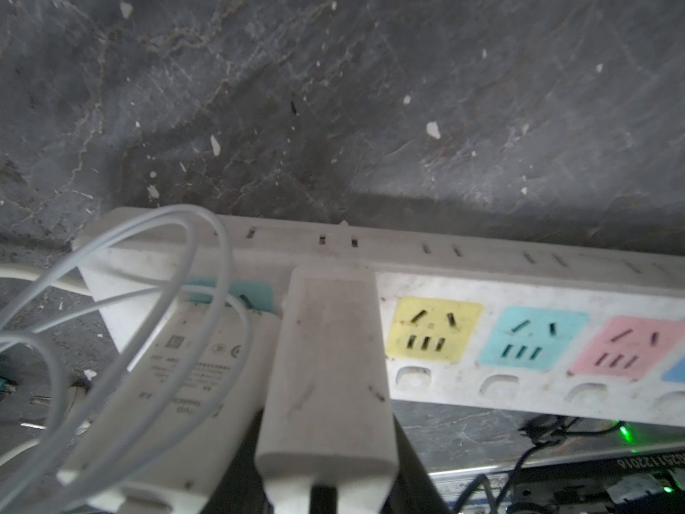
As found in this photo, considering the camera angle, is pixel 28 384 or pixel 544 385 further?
pixel 28 384

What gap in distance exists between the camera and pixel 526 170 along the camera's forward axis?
11.7 cm

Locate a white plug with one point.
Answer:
[194,380]

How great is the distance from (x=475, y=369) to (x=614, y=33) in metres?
0.121

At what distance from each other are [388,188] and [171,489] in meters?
0.113

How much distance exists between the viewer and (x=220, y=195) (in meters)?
0.122

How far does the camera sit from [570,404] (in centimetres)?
14.2

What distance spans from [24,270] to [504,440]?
325 millimetres

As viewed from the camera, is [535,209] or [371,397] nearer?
[371,397]

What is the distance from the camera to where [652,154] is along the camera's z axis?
4.49 inches

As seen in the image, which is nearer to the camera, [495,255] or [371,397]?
[371,397]

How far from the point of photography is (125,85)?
0.330 feet

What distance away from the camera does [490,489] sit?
266mm

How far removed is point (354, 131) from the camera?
0.359 ft

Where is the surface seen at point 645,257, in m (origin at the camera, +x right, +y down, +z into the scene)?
(0.128, 0.000, 0.128)

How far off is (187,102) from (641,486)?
1.218 ft

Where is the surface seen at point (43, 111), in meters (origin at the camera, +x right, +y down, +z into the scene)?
(-0.114, -0.052, 0.105)

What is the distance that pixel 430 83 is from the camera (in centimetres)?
10.1
